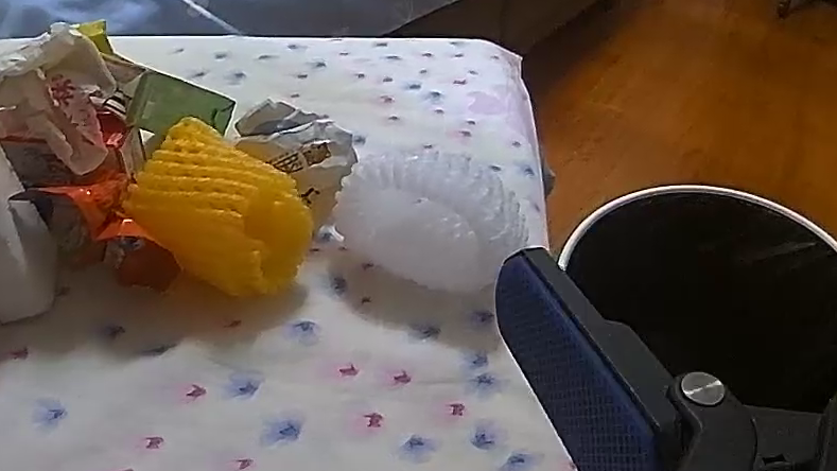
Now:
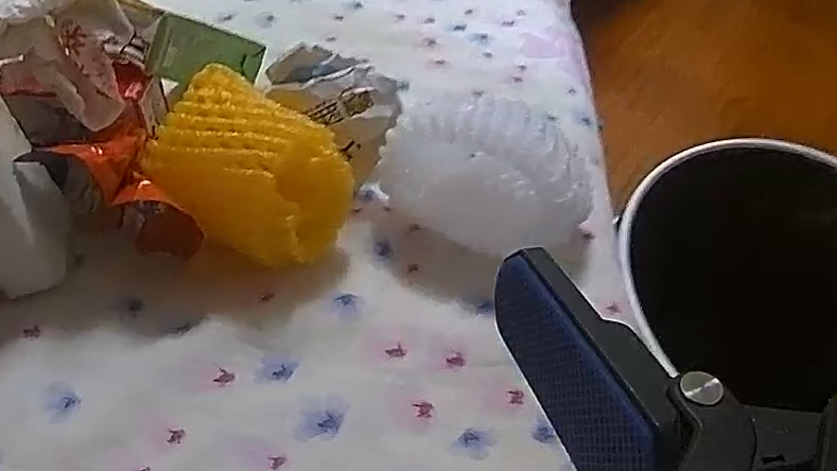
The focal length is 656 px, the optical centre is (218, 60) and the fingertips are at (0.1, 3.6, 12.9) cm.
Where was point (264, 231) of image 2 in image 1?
[233, 266]
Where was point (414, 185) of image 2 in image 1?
[365, 227]
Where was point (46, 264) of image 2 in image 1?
[35, 293]
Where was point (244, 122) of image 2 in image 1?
[215, 169]
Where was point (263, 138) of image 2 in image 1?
[232, 183]
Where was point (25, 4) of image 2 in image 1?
[21, 59]
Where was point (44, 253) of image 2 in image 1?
[34, 282]
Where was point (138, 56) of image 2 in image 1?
[120, 108]
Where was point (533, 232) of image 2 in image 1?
[471, 268]
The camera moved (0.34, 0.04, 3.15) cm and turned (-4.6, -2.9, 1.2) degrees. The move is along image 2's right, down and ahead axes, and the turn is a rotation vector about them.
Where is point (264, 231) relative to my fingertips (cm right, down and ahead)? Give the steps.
Same point in image 1: (233, 266)
Lens distortion: too large to triangulate
Depth by eye ~ 21.9 cm
Right of the camera ~ 1.6 cm
Down from the camera ~ 5.9 cm
From the fingertips = (right, down, depth) - fingertips = (1.6, 5.9, 21.9) - (0.1, 3.6, 12.9) = (1.5, 2.3, 9.0) cm
If I closed now, would that point be between the fingertips? no
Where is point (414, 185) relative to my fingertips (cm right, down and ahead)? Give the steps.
Same point in image 1: (365, 227)
Lens distortion: too large to triangulate
Depth by eye ~ 22.6 cm
Right of the camera ~ 7.1 cm
Down from the camera ~ 4.5 cm
From the fingertips = (right, down, depth) - fingertips = (7.1, 4.5, 22.6) - (0.1, 3.6, 12.9) = (7.0, 0.9, 9.7) cm
If I closed now, would that point be between the fingertips? no
